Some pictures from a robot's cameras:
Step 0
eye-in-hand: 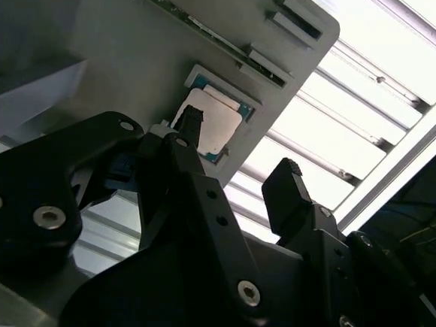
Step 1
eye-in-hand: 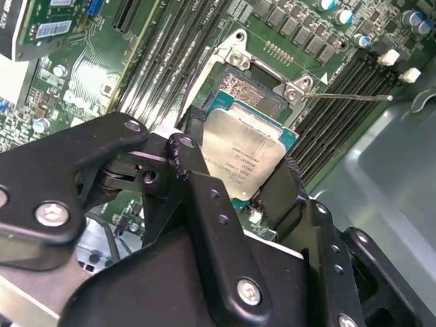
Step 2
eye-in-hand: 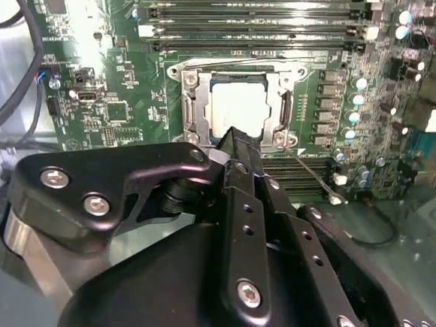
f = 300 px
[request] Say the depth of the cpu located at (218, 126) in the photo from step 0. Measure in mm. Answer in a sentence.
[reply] The camera is separated from the cpu located at (218, 126) in the photo from step 0 by 220 millimeters.
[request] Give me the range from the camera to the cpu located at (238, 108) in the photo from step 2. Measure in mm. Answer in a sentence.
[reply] The distance from the camera to the cpu located at (238, 108) in the photo from step 2 is 226 millimeters.
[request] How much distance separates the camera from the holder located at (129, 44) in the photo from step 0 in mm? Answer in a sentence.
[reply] The holder located at (129, 44) in the photo from step 0 lies at roughly 208 millimeters from the camera.
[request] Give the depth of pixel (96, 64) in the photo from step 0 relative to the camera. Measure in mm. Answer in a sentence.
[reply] Pixel (96, 64) in the photo from step 0 lies at roughly 215 millimeters from the camera.
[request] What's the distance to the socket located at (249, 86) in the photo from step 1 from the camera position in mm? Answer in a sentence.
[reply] The camera sees the socket located at (249, 86) in the photo from step 1 at a depth of 206 millimeters.
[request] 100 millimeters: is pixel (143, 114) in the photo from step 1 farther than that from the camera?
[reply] Yes.
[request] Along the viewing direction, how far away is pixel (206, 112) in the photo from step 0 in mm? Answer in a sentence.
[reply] The distance between the lens and pixel (206, 112) in the photo from step 0 is 215 millimeters.
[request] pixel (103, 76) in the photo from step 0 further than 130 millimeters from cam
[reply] Yes.
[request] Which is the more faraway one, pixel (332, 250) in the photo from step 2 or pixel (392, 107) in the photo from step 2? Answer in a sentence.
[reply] As for pixel (332, 250) in the photo from step 2 and pixel (392, 107) in the photo from step 2, the farther away is pixel (392, 107) in the photo from step 2.
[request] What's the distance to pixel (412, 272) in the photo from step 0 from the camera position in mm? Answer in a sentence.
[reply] The depth of pixel (412, 272) in the photo from step 0 is 1225 millimeters.
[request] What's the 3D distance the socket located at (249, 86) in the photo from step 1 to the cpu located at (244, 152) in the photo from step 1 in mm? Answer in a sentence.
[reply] The vector from the socket located at (249, 86) in the photo from step 1 to the cpu located at (244, 152) in the photo from step 1 has a length of 78 millimeters.
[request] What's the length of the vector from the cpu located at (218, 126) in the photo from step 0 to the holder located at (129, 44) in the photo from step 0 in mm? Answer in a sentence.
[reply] A string stretched from the cpu located at (218, 126) in the photo from step 0 to the holder located at (129, 44) in the photo from step 0 would measure 85 millimeters.
